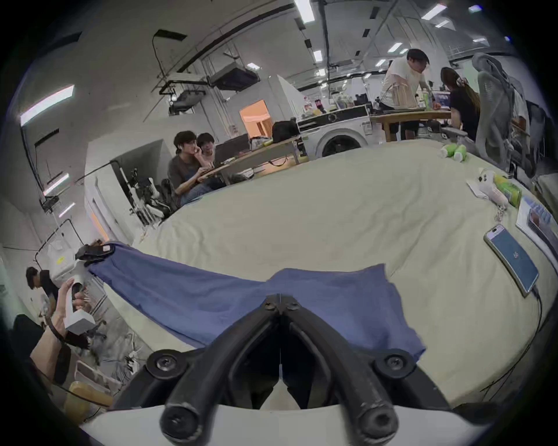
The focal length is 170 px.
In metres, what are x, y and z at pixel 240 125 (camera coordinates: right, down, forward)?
(-1.541, -3.913, 5.724)

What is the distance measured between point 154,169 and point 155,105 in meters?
2.673

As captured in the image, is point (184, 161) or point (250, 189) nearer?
point (250, 189)

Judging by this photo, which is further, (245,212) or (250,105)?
(250,105)

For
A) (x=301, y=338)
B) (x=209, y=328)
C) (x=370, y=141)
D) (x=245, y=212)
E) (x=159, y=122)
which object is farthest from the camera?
(x=159, y=122)

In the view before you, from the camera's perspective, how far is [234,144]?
149.3 cm

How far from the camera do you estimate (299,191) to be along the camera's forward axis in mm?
598

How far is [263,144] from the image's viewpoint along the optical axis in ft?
4.599

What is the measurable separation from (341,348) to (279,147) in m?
1.346

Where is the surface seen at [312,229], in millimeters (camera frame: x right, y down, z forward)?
(74, 15, 364)

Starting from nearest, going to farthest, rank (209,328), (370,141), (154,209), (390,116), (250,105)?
(209,328), (390,116), (370,141), (154,209), (250,105)

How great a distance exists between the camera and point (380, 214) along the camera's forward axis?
313 mm

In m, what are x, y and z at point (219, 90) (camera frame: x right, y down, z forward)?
(-2.351, -5.264, 4.881)

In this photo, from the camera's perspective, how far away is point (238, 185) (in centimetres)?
119.4

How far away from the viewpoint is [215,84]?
378.3 centimetres

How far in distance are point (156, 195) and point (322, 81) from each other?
26.642ft

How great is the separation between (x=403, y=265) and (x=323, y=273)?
129 millimetres

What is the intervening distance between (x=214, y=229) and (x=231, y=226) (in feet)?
0.279

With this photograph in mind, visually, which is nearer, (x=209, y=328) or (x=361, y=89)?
(x=209, y=328)

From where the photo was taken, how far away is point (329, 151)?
4.172 feet

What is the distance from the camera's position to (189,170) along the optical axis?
151.3cm

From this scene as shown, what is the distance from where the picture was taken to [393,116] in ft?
2.919

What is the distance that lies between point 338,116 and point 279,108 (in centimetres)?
534.2
